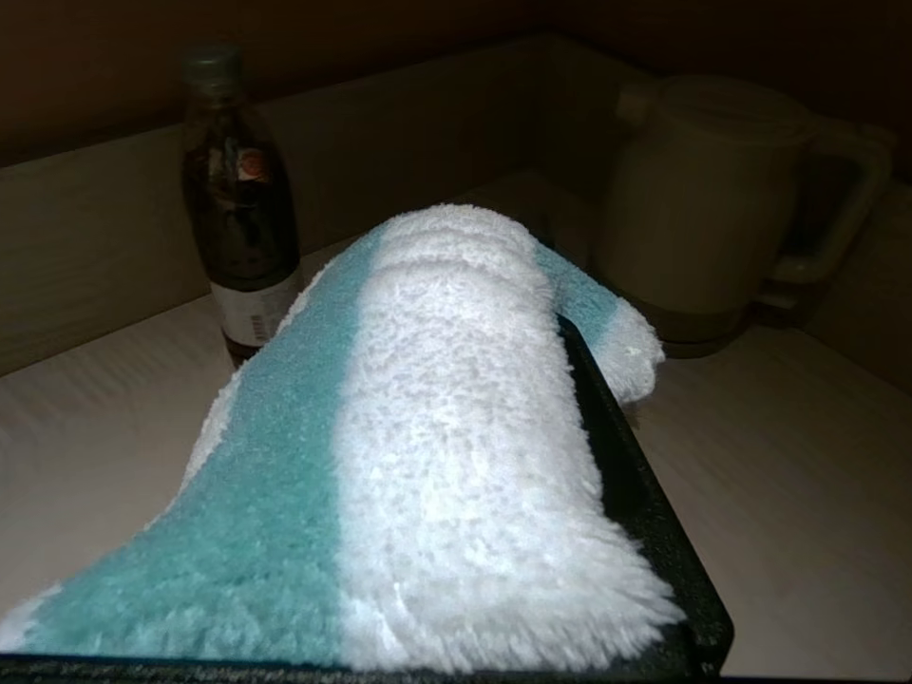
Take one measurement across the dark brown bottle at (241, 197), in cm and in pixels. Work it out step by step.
Real size ≈ 6.3 cm
Edges: (187, 212), (290, 185)
Apparent size = √((290 − 187)² + (212 − 185)²) = 106 px
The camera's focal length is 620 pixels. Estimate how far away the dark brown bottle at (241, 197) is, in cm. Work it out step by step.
Distance from the camera = focal length × real size / apparent size = 620 × 6.3 / 106 = 36.8 cm
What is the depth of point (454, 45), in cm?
57.6
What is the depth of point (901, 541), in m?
0.40
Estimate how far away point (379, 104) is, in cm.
53.3
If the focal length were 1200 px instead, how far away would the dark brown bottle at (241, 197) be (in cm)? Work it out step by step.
Distance from the camera = focal length × real size / apparent size = 1200 × 6.3 / 106 = 71.3 cm
